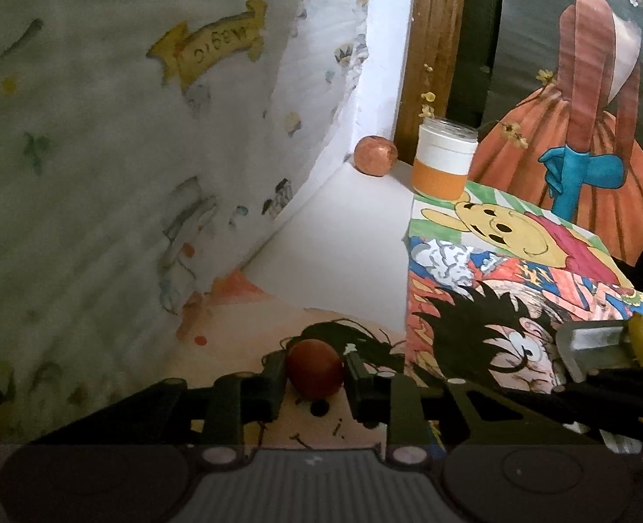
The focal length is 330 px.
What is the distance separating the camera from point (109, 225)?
0.264ft

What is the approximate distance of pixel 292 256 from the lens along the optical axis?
268 millimetres

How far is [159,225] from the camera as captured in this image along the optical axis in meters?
0.105

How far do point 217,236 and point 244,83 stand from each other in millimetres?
75

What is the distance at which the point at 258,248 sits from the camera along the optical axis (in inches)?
10.57

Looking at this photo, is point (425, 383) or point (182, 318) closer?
point (182, 318)

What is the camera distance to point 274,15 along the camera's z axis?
12.3 centimetres

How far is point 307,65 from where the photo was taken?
0.204 m

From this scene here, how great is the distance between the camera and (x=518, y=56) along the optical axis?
1.655ft

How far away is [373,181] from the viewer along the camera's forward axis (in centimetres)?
45.1

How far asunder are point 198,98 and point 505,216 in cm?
44.5

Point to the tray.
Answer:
(596,342)

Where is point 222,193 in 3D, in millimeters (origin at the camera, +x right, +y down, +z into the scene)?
(-46, -32, 145)

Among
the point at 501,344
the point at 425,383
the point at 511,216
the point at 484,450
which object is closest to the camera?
the point at 484,450

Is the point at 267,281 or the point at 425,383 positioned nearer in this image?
the point at 425,383

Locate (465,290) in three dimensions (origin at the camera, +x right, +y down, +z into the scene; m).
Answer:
(0.126, 0.024, 0.264)

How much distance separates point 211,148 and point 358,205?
26.8cm

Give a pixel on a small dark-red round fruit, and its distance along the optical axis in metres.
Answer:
(314, 369), 0.146 metres

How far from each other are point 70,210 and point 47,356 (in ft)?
0.134
